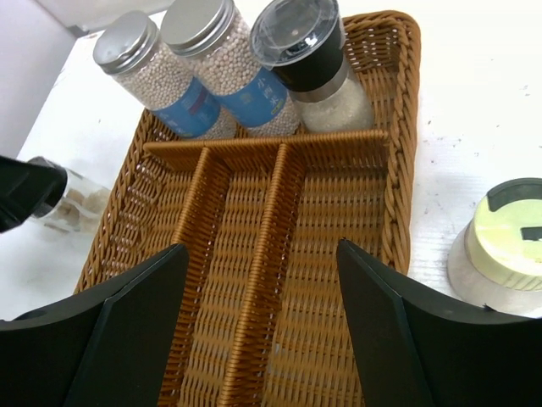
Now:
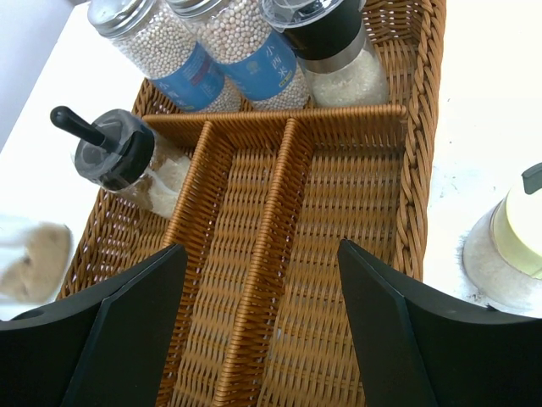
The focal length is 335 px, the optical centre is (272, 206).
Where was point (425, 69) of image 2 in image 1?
[404, 96]
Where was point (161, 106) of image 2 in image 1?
[161, 133]
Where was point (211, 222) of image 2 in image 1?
[210, 242]
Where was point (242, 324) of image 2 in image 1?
[241, 339]
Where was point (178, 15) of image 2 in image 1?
[176, 54]
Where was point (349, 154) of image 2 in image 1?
[339, 175]
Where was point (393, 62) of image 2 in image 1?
[377, 88]
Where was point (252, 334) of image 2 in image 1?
[251, 349]
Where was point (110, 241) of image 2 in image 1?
[114, 263]
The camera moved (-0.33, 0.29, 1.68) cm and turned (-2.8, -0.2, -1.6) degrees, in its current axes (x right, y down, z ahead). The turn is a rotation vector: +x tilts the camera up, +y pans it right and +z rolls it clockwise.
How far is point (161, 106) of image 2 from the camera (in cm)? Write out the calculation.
In image 1: (161, 133)
Lens distortion: small
With the camera's turn undone = (161, 133) rotated by (2.8, 0.2, 1.6) degrees = (163, 113)
Disparity in y = 113 − 106 = 7 px, too small to triangulate
Depth by eye ≈ 36.9 cm
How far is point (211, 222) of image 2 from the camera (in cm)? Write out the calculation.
In image 1: (210, 242)
Lens distortion: small
With the camera's turn undone = (210, 242) rotated by (2.8, 0.2, 1.6) degrees = (211, 224)
Disparity in y = 224 − 222 = 2 px, too small to triangulate
Depth by eye ≈ 31.7 cm
